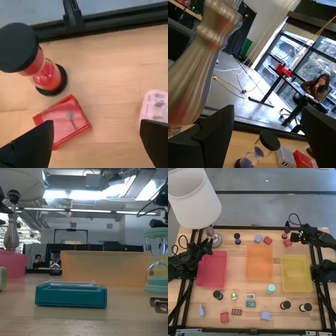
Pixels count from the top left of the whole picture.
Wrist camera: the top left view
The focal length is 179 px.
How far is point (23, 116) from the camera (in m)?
0.243
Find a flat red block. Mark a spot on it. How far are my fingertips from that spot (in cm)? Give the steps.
Where the fingertips would meet: pixel (99, 128), depth ≈ 10.9 cm
Flat red block: pixel (62, 121), depth ≈ 20.4 cm
Ahead = object depth - fingertip depth = 20.4 - 10.9 = 9.5 cm
Right of the fingertips ≈ -3.2 cm
Down from the fingertips ≈ 0.9 cm
Distance = √(ahead² + right² + down²) = √(9.5² + (-3.2)² + 0.9²) = 10.1 cm
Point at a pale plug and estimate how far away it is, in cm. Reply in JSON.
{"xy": [157, 107], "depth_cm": 17.4}
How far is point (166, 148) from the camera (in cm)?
8.0
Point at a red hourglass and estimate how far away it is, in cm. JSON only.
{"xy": [27, 60], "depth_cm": 14.5}
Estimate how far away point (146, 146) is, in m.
0.098
